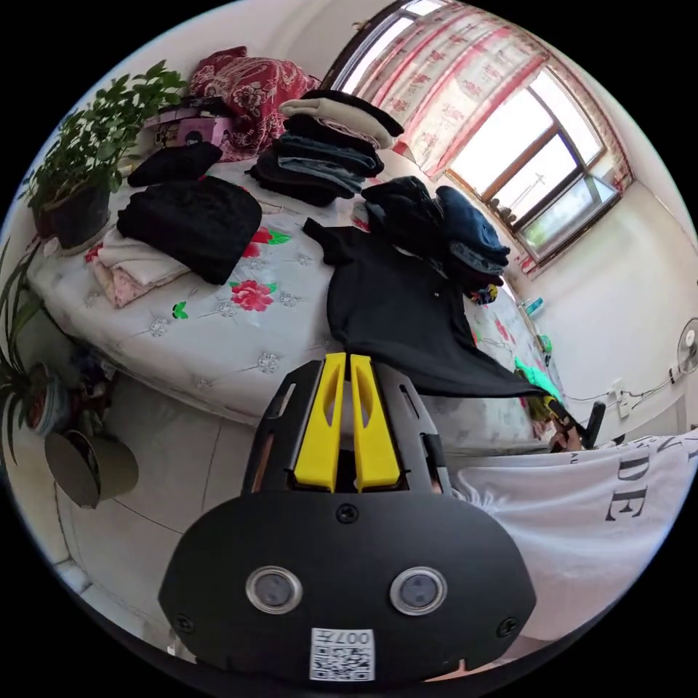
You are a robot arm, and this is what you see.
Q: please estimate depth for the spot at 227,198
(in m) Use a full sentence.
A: In this image, the depth of the spot at 227,198 is roughly 0.34 meters.
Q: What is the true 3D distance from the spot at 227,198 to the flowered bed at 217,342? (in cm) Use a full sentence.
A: The real-world distance between the spot at 227,198 and the flowered bed at 217,342 is approximately 36 centimeters.
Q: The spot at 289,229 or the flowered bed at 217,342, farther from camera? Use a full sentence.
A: Between the spot at 289,229 and the flowered bed at 217,342, the object deeper in the scene is the spot at 289,229.
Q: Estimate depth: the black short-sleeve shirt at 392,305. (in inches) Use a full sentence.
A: The camera sees the black short-sleeve shirt at 392,305 at a depth of 23 inches.
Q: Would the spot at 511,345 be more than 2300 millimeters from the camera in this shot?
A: nope
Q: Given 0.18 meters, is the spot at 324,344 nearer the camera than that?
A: nope
